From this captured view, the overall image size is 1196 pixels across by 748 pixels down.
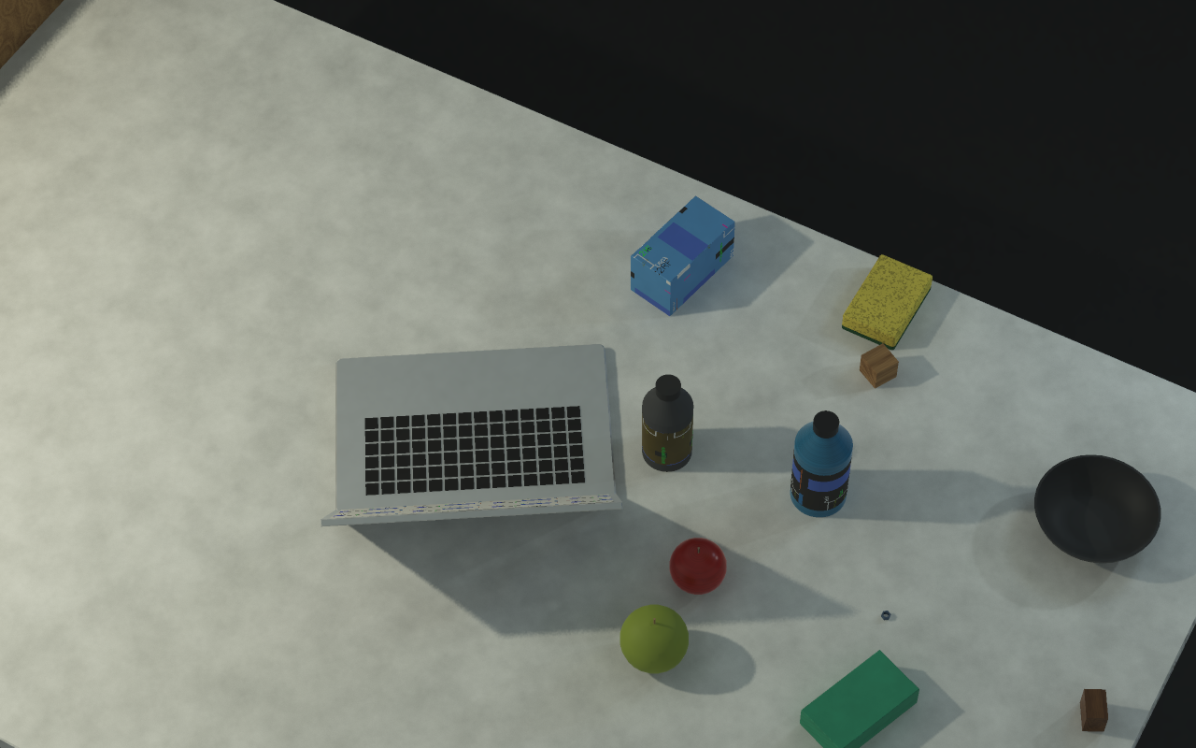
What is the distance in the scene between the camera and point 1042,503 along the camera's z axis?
9.792 ft

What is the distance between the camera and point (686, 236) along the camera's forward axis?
3.158m

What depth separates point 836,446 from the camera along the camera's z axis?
9.546 ft

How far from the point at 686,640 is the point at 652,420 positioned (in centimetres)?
27.4

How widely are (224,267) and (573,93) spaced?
1137 millimetres

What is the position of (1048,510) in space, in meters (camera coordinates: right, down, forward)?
(0.535, 0.161, 2.990)

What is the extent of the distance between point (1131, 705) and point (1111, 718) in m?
0.030

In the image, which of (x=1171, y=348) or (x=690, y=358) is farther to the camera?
(x=1171, y=348)

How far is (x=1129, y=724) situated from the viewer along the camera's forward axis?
284.3 cm

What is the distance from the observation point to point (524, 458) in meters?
3.041

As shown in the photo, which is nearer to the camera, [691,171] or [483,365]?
[483,365]

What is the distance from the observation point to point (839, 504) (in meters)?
2.997

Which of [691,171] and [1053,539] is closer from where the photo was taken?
[1053,539]

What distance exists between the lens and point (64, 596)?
116.29 inches

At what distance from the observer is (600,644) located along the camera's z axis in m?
2.909

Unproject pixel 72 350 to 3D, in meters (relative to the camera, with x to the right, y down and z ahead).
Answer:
(-0.659, -0.030, 3.158)

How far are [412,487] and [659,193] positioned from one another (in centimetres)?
55.1
